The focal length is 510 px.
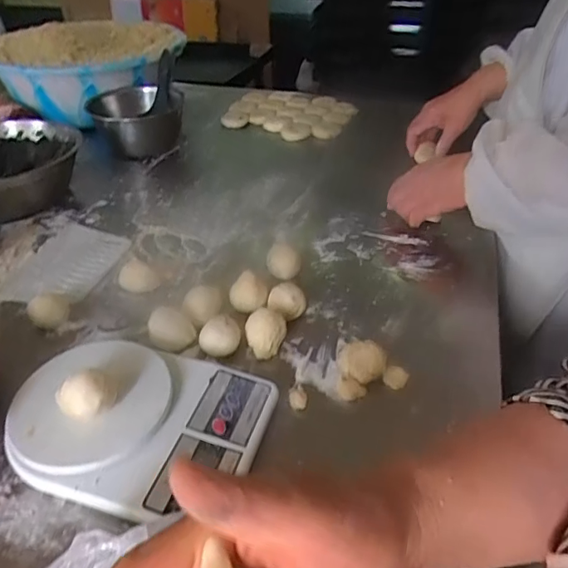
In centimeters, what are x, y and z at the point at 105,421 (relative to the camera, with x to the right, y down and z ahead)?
(-14.8, 11.4, 42.1)

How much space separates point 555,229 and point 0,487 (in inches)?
22.95

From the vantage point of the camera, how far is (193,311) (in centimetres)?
54.6

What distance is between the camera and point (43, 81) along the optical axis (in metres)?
0.95

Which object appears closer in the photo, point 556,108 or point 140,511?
point 140,511

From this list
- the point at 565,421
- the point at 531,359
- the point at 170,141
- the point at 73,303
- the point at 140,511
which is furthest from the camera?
the point at 170,141

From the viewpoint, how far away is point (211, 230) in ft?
2.37

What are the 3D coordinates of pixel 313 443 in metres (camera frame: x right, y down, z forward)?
(0.026, 0.141, 0.451)

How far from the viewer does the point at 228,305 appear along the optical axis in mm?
573

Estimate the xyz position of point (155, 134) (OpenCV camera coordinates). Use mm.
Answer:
(-235, -275, 931)

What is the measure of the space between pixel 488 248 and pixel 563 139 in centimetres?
16.9

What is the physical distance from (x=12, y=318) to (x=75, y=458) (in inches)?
9.62

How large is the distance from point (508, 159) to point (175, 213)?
45.9cm

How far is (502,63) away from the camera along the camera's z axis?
76.5cm

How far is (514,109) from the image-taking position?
635 millimetres

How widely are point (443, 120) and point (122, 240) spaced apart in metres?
0.53

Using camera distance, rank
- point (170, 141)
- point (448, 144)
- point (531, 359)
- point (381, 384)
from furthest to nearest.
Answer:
point (170, 141)
point (448, 144)
point (531, 359)
point (381, 384)

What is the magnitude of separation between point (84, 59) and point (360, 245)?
27.24 inches

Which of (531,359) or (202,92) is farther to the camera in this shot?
(202,92)

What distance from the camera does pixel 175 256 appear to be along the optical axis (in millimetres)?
672

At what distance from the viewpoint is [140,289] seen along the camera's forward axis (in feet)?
1.93

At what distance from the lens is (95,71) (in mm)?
960

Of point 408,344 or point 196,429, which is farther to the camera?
point 408,344
